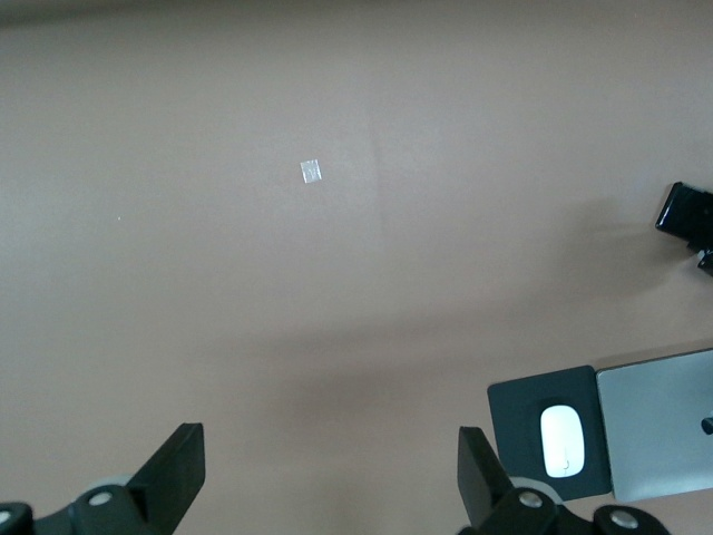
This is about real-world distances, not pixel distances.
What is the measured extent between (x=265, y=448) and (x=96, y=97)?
0.569m

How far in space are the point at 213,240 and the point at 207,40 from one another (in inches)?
10.94

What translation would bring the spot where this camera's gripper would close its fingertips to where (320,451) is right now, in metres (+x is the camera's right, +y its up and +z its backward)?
(-0.050, -0.212, -0.493)

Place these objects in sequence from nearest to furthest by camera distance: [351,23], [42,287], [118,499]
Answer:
[118,499] → [351,23] → [42,287]

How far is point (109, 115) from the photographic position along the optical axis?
0.610 meters

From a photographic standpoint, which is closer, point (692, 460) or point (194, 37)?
point (194, 37)

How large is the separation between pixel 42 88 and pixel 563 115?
73.7cm

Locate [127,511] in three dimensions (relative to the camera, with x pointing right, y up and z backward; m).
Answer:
(-0.055, -0.057, -0.102)

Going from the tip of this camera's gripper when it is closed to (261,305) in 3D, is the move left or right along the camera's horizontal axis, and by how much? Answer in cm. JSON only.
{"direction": "left", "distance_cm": 13.5}

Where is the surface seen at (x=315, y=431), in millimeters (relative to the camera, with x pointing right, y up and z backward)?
(-67, -242, -654)

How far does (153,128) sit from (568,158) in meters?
0.594

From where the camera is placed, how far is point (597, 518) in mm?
96

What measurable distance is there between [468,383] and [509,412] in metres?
0.076

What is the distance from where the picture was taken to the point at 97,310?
0.639 m

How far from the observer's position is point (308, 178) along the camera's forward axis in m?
0.617

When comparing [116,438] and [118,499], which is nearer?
[118,499]

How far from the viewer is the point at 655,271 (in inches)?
24.62

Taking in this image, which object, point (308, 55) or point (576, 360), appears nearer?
point (308, 55)

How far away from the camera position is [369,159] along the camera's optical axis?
61.3 cm

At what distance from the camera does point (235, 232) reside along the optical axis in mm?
625

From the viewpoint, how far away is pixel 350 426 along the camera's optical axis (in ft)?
2.142

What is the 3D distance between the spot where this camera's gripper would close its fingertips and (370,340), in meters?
0.478

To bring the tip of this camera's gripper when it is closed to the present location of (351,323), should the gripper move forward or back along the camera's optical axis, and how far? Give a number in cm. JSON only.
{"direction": "forward", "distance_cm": 47.3}

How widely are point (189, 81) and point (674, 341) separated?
2.621 ft

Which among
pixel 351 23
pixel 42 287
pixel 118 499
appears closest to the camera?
pixel 118 499

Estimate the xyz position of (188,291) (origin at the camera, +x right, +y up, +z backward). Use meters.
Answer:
(-0.252, -0.028, -0.635)

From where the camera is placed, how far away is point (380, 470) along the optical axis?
659 mm
